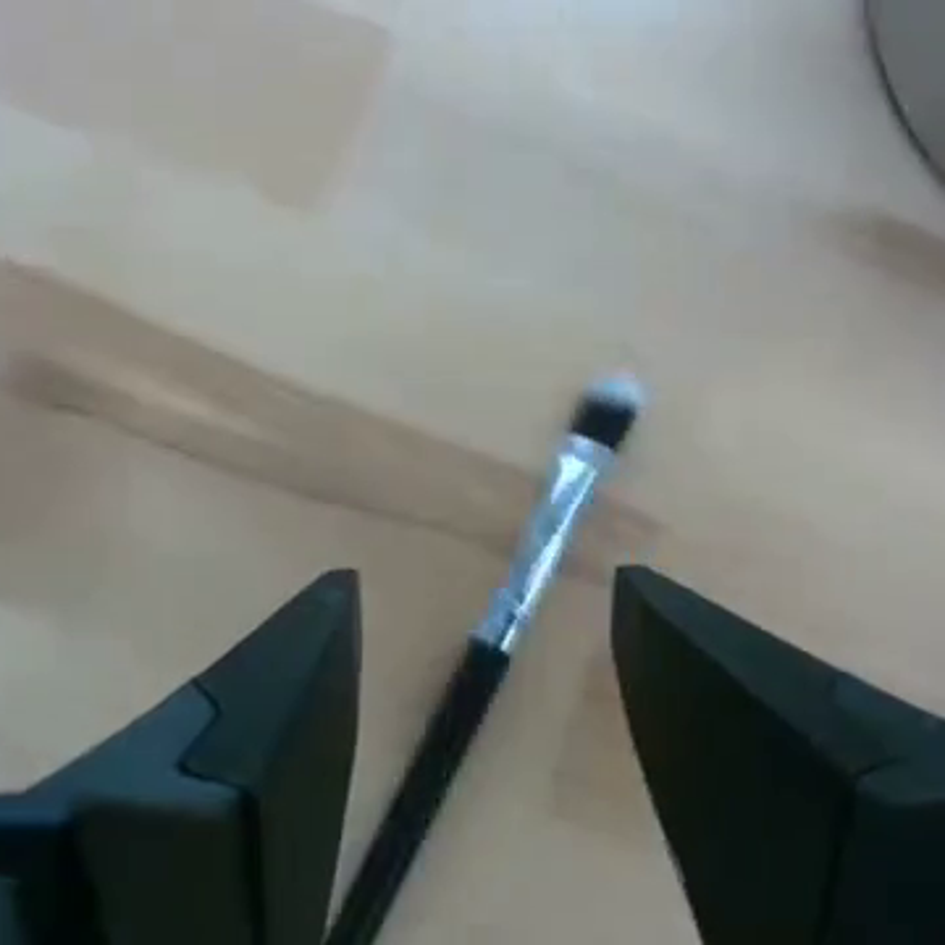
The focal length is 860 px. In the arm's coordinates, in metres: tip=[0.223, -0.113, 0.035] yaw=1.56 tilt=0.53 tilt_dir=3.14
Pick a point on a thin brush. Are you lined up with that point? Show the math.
Thin brush: at (536, 563)
Where the gripper would land: (478, 611)
Offset right in the picture ≈ 0.011 m
Offset up in the picture ≈ 0.009 m
Picture right, in the arm's axes = (cos(yaw), sin(yaw)) = (cos(1.56), sin(1.56)) = (0.011, 1.000)
Picture up, in the arm's axes = (-sin(yaw), cos(yaw)) = (-1.000, 0.011)
Move = offset right × picture right + offset up × picture up = 0.011 × (0.011, 1.000) + 0.009 × (-1.000, 0.011) = (-0.009, 0.011) m
New position = tip + move = (0.223, -0.113) + (-0.009, 0.011) = (0.214, -0.102) m
Distance to move = √((-0.009)² + 0.011²) = 0.014 m
Lined up (within 0.02 m)? 0.014 < 0.02, so yes
